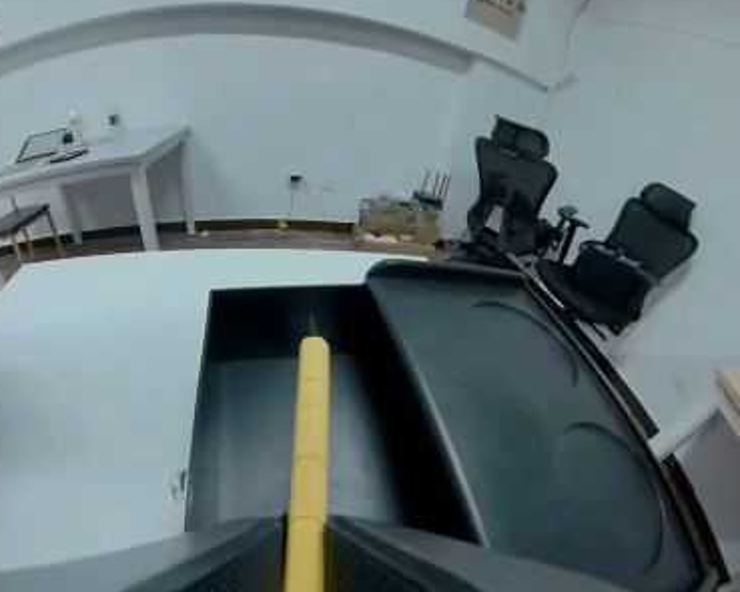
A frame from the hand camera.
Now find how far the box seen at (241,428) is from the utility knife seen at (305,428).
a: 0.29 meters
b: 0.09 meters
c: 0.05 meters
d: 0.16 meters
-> b
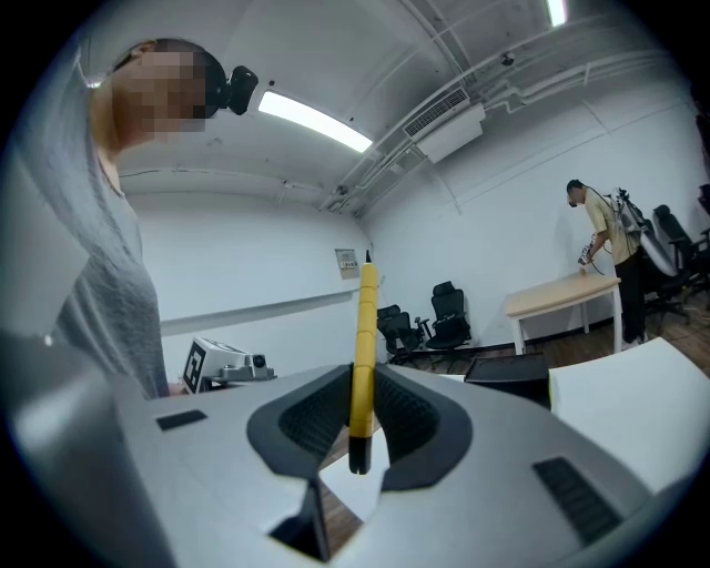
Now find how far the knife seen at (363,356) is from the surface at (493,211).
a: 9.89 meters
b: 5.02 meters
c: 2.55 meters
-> c
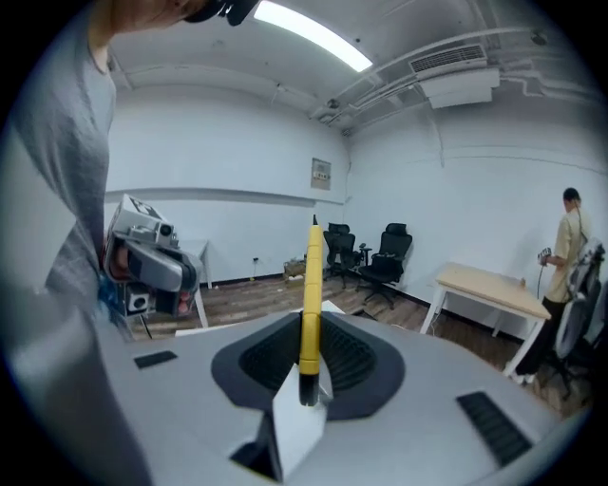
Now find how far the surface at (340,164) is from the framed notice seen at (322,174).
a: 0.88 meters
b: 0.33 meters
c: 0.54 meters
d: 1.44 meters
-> c
